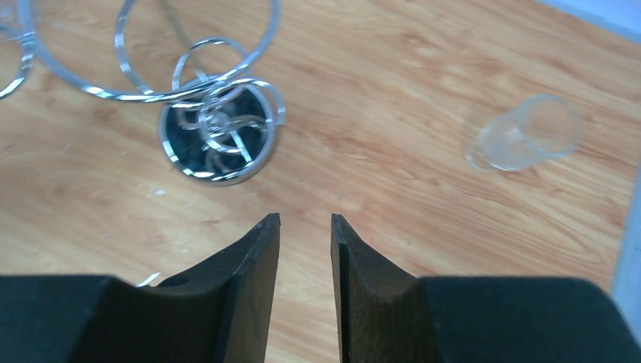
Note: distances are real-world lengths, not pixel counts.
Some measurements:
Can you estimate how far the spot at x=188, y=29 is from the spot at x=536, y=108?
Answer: 19.6 inches
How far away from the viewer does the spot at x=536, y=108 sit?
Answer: 18.0 inches
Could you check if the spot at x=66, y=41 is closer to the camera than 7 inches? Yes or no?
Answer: no
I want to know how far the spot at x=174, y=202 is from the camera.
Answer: 15.7 inches
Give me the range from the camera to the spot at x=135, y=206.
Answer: 15.5 inches
